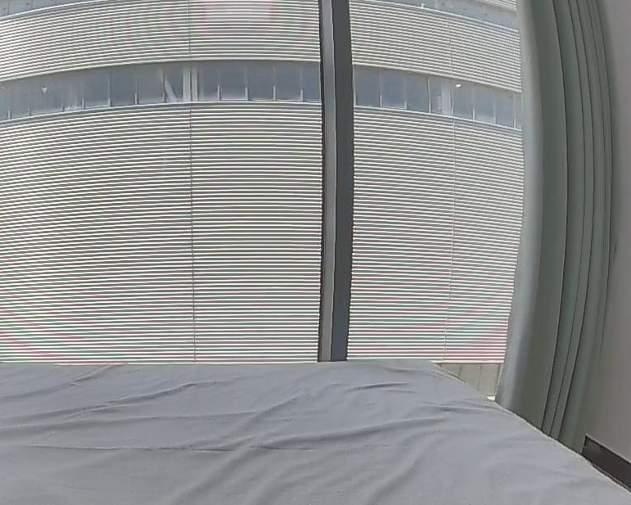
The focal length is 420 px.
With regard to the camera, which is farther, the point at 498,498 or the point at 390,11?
the point at 390,11

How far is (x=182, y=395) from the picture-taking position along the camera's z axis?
1039 millimetres

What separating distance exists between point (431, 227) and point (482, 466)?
1.029 metres

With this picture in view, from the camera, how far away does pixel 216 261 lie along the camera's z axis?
1568 millimetres

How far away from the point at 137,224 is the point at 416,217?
3.369ft

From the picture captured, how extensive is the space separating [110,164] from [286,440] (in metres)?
1.211

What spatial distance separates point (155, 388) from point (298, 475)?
59.7cm

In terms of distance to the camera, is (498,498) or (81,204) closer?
(498,498)

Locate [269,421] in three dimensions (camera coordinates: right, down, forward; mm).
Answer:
(-95, 374, 897)

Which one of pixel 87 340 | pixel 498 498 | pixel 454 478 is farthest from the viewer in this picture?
pixel 87 340

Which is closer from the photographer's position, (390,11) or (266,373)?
(266,373)

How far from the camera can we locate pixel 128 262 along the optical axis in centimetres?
148.5

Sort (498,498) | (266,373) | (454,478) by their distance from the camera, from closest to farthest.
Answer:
(498,498)
(454,478)
(266,373)

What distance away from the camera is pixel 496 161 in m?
1.695

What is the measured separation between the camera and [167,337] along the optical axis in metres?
1.510

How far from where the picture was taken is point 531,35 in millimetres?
1600

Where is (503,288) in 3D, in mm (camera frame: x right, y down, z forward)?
(754, 116, 1692)

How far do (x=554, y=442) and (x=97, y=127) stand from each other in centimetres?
173.2

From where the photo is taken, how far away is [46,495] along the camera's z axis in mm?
498

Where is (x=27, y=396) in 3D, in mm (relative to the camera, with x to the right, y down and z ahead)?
(-772, 360, 920)

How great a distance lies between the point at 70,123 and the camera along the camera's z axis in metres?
1.446

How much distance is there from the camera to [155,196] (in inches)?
59.74

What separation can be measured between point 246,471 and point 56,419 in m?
0.501
